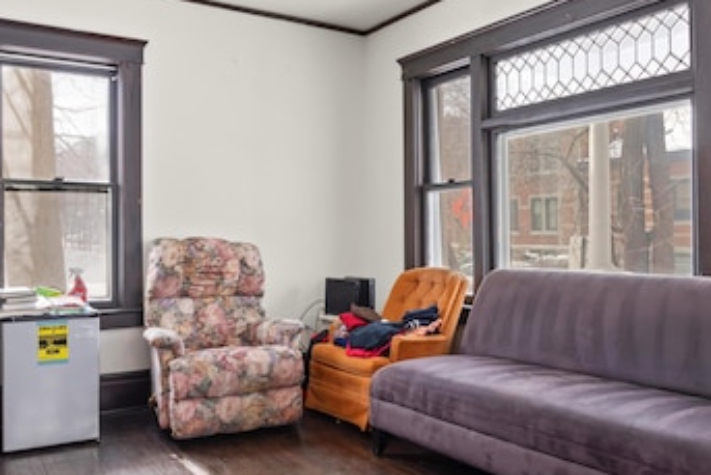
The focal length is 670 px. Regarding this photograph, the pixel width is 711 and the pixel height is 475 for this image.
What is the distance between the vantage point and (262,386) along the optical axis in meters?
3.78

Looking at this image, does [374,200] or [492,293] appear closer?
[492,293]

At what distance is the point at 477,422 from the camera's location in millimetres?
2847

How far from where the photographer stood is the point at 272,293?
4905 millimetres

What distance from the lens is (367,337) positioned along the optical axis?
3.97 m

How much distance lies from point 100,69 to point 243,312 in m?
1.83

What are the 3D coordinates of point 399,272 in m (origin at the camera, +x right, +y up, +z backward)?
(0.32, -0.26, -4.87)

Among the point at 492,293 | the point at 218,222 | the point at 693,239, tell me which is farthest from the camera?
the point at 218,222

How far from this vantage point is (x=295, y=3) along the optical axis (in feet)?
15.5

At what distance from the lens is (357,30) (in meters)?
5.29

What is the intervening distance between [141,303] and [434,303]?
6.27ft

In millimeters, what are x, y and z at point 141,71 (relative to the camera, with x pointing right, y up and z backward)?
(-1400, 1088, -4378)

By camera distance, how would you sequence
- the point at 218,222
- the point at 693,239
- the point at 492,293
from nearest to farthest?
the point at 693,239 → the point at 492,293 → the point at 218,222

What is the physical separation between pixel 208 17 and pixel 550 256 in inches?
111

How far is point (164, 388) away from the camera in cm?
373

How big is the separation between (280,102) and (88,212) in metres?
1.57

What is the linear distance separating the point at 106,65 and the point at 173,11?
1.92 feet

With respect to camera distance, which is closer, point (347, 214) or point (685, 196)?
point (685, 196)

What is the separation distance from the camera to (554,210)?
393cm

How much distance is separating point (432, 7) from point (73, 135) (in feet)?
8.38

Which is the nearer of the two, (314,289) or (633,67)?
(633,67)

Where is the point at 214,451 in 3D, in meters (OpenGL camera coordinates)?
(-0.76, -1.15, -3.59)

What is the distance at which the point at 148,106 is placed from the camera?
14.5 ft
